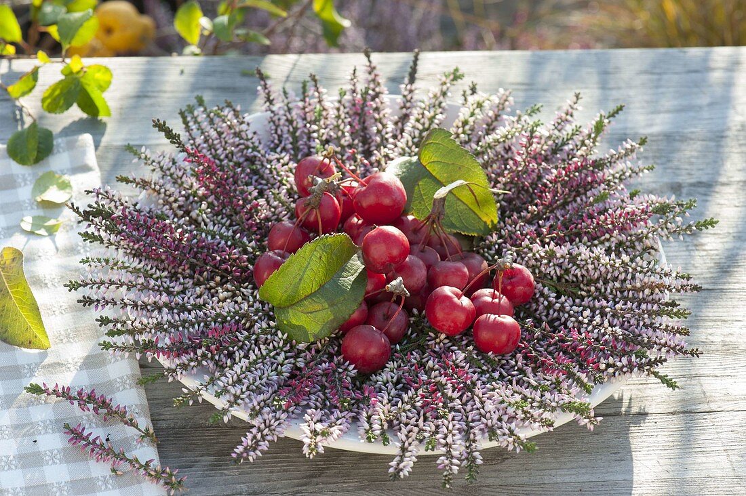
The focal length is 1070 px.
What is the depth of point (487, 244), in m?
0.626
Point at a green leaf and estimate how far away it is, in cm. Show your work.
Pixel: (445, 174)
Edges: (419, 156), (493, 229)
Apparent span = sqrt((493 - 419)^2 + (229 - 156)^2) = 104 px
Physical span ≈ 5.9 cm
Depth = focal length * physical span / apparent span = 1070 * 5.9 / 104 = 60.7 cm
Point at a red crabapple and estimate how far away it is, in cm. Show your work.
Pixel: (380, 198)
Edges: (359, 215), (401, 181)
Apparent span = sqrt((401 - 359)^2 + (215 - 181)^2) = 54 px
Physical span ≈ 2.9 cm
Depth = focal length * physical span / apparent span = 1070 * 2.9 / 54 = 57.5 cm
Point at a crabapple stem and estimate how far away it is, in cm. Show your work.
Pixel: (485, 271)
Edges: (461, 291), (509, 261)
Apparent span = sqrt((509 - 461)^2 + (291 - 261)^2) = 57 px
Physical span ≈ 3.0 cm
Depth = focal length * physical span / apparent span = 1070 * 3.0 / 57 = 56.3 cm
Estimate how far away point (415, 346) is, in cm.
57.8
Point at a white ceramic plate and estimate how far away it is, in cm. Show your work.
Pixel: (352, 435)
Edges: (162, 360), (568, 420)
Apparent span = sqrt((568 - 162)^2 + (420 - 360)^2) = 410 px
Physical span ≈ 20.9 cm
Depth = focal length * physical span / apparent span = 1070 * 20.9 / 410 = 54.5 cm
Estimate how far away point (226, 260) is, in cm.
60.1
